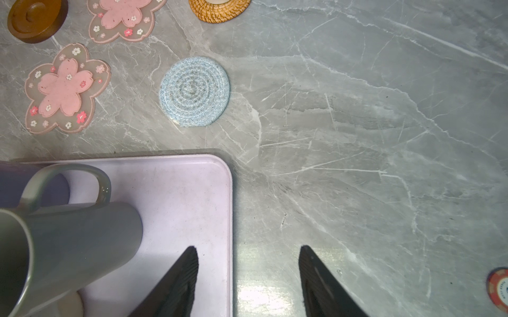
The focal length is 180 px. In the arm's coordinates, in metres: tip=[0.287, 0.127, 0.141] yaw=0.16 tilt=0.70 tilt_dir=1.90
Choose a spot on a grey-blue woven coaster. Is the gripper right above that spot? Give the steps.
Grey-blue woven coaster: pixel (194, 85)
Going straight down, the gripper lands at: (260, 221)
Gap right in the image: about -0.093 m
Gap up in the image: about 0.177 m
Image right, in the arm's axes = (cos(yaw), sin(yaw)) = (cos(0.16), sin(0.16)) = (0.987, 0.159)
Image up, in the arm's axes = (-sin(yaw), cos(yaw)) = (-0.159, 0.987)
Move = gap right * image right + gap up * image up = -0.093 * (0.987, 0.159) + 0.177 * (-0.159, 0.987) = (-0.120, 0.160) m
Target = tip + move = (0.287, 0.127) + (-0.120, 0.160) = (0.167, 0.287) m
Distance to move = sqrt((-0.120)^2 + 0.160^2) = 0.200 m
Lined up (within 0.02 m)? 0.200 >= 0.02, so no
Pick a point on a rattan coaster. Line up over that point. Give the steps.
Rattan coaster: pixel (212, 13)
Going straight down, the gripper lands at: (260, 221)
Gap right in the image: about -0.071 m
Gap up in the image: about 0.293 m
Image right, in the arm's axes = (cos(yaw), sin(yaw)) = (cos(0.16), sin(0.16)) = (0.987, 0.159)
Image up, in the arm's axes = (-sin(yaw), cos(yaw)) = (-0.159, 0.987)
Move = gap right * image right + gap up * image up = -0.071 * (0.987, 0.159) + 0.293 * (-0.159, 0.987) = (-0.117, 0.278) m
Target = tip + move = (0.287, 0.127) + (-0.117, 0.278) = (0.170, 0.405) m
Distance to move = sqrt((-0.117)^2 + 0.278^2) = 0.302 m
Lined up before the move (within 0.02 m)? 0.302 >= 0.02, so no
